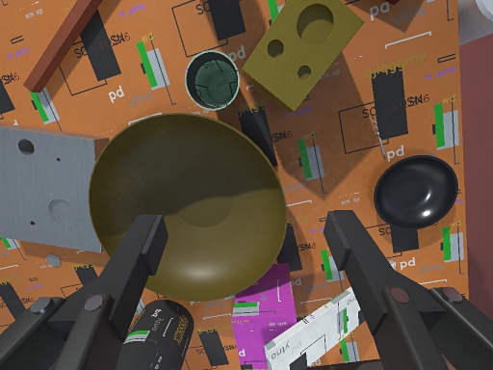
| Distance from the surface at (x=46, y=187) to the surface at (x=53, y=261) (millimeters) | 154 mm |
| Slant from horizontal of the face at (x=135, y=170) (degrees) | 38° |
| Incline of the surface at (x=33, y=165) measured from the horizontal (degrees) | 0° |
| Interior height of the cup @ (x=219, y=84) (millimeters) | 65 mm |
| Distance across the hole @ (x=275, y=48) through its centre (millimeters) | 16 mm |
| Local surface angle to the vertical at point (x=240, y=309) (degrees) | 0° |
